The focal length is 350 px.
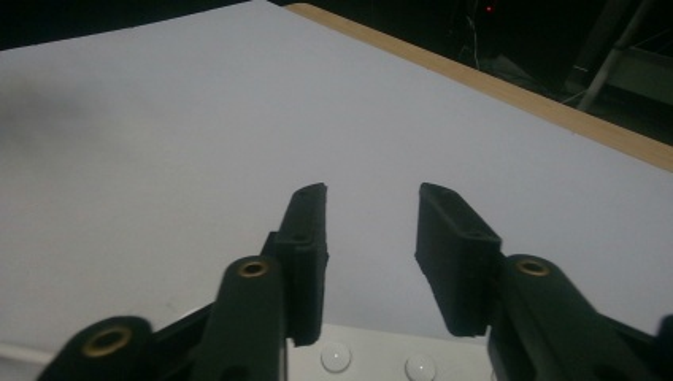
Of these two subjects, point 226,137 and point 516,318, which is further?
point 226,137

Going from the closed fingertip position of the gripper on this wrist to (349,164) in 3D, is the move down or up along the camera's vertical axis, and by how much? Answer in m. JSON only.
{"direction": "up", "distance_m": 0.034}

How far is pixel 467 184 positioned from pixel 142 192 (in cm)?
28.1

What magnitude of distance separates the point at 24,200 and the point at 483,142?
0.415 metres

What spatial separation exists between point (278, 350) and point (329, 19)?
0.691 meters

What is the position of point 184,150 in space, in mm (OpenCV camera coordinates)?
(-144, -40, 328)

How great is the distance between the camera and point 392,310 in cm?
22.3

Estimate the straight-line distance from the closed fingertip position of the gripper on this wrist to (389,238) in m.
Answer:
0.157

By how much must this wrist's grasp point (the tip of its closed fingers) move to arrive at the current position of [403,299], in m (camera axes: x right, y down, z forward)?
(0.037, 0.064, 0.117)

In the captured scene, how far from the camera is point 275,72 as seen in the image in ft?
1.488

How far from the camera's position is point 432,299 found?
23.0cm

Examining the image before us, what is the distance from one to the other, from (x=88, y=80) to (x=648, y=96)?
63.75 inches

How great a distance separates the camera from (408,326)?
0.709 ft

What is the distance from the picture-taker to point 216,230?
0.858 ft

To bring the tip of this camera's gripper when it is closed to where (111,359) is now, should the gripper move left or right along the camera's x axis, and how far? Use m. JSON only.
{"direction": "left", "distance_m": 0.042}

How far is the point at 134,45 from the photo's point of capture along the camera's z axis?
0.490 meters

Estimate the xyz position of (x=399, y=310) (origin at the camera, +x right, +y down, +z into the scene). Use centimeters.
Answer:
(4.2, 7.7, 22.4)

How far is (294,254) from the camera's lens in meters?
0.071

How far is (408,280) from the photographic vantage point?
240mm

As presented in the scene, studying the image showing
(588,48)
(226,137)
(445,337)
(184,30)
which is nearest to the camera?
(445,337)

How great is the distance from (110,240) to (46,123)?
0.631ft

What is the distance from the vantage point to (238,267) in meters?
0.070

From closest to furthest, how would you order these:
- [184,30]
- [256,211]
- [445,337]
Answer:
[445,337] → [256,211] → [184,30]

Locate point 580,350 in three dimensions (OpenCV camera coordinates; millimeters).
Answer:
(35, 23, 49)

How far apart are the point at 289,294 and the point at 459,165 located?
291 mm

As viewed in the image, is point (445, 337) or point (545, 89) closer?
point (445, 337)
